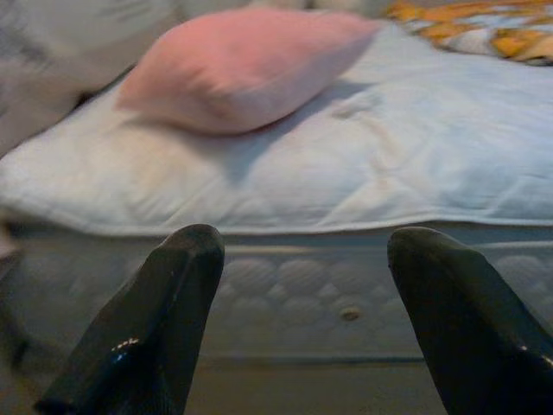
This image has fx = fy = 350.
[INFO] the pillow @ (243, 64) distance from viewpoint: 439 mm
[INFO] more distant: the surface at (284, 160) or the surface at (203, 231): the surface at (284, 160)
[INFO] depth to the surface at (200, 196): 448 mm
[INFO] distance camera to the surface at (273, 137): 519 mm
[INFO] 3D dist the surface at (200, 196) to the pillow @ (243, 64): 172 mm
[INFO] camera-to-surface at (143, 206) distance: 444 mm
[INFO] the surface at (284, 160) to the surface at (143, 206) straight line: 189 mm
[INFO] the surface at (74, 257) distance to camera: 464 mm
